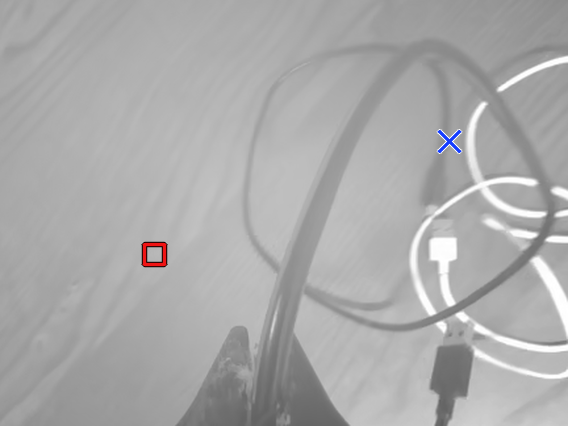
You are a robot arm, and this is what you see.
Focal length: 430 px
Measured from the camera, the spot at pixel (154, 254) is 13 inches away.
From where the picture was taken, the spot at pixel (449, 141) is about 11 inches away.
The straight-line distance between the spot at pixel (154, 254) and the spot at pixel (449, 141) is 9 inches.
